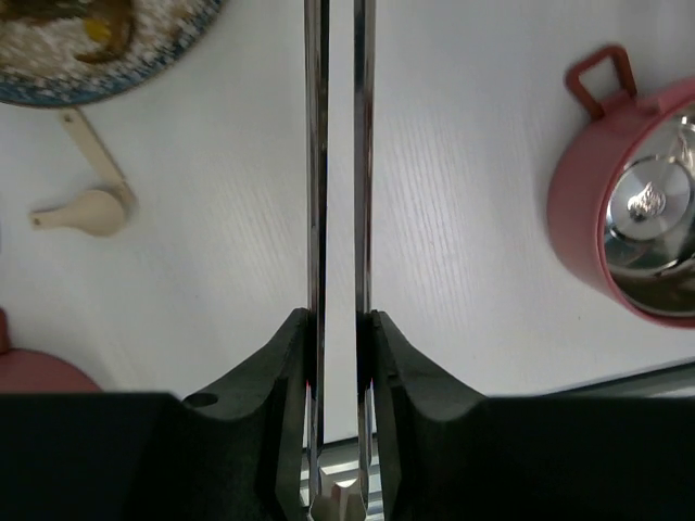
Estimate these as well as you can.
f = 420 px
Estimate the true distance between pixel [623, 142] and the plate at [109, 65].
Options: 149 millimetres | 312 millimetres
312 millimetres
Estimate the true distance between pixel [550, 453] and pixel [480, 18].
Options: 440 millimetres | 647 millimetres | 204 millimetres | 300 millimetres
300 millimetres
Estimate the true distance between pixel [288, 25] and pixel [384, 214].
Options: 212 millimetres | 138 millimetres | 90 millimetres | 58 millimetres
138 millimetres
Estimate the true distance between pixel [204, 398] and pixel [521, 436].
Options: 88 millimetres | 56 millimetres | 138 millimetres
56 millimetres
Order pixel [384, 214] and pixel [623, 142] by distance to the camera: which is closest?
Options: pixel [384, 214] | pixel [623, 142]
pixel [623, 142]
